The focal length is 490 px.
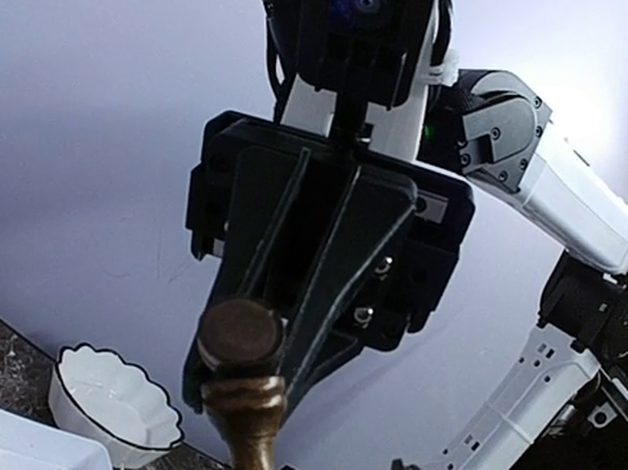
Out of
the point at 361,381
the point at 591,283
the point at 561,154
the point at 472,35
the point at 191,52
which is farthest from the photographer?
the point at 361,381

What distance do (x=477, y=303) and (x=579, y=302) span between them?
0.247 meters

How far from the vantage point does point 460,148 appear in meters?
0.247

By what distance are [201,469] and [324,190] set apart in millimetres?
441

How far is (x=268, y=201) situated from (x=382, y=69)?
0.166ft

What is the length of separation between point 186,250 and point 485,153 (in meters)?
0.383

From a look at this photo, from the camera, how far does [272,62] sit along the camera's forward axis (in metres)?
0.238

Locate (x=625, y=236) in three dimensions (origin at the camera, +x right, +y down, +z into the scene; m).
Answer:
(0.253, 0.002, 0.346)

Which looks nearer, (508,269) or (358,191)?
(358,191)

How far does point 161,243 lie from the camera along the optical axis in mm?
539

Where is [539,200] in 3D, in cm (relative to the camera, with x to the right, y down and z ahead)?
(14.6, -2.2, 29.6)

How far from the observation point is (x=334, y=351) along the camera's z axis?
0.507ft

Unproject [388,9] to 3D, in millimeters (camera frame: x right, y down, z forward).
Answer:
(20, -60, 121)

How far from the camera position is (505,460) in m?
0.384

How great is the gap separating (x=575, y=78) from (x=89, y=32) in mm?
624

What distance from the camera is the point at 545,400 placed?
1.241 ft

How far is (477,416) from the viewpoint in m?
0.416

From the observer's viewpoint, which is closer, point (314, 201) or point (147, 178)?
point (314, 201)

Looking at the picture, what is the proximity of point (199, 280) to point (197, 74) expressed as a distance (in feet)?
0.769

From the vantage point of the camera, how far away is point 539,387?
1.258 ft

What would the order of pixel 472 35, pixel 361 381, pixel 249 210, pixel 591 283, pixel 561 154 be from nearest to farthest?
pixel 249 210
pixel 561 154
pixel 591 283
pixel 472 35
pixel 361 381

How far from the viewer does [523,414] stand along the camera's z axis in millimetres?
382
